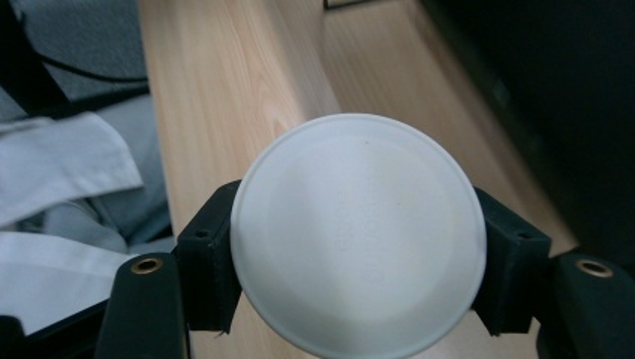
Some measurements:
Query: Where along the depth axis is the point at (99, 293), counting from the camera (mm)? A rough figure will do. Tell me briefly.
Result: I'd estimate 383 mm.
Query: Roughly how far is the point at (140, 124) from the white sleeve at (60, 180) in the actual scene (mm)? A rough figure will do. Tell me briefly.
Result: approx 143 mm
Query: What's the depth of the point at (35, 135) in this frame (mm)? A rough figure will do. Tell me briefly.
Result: The depth is 475 mm.
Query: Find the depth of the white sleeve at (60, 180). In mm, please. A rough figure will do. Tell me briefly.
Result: Maybe 448 mm.
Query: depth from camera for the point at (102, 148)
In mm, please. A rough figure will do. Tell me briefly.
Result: 506 mm or so.
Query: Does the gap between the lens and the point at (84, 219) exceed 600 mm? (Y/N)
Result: N
